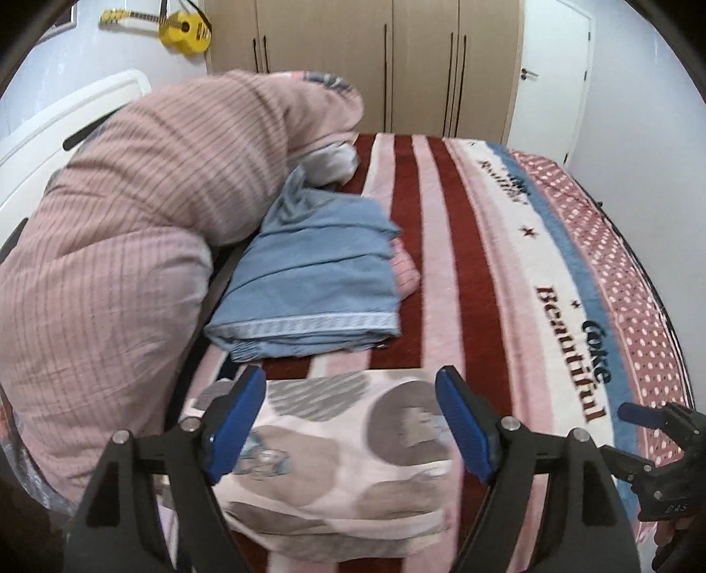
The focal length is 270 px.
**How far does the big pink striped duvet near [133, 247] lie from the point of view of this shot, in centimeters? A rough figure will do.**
Somewhere near 22 centimeters.

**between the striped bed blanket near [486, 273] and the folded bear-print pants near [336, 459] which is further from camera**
The striped bed blanket is the farther one.

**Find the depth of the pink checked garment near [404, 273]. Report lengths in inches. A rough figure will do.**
Looks like 16 inches.

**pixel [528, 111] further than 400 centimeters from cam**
Nope

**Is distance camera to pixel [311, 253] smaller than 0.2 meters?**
Nope

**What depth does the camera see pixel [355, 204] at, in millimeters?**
Pixel [355, 204] sits about 407 millimeters away.

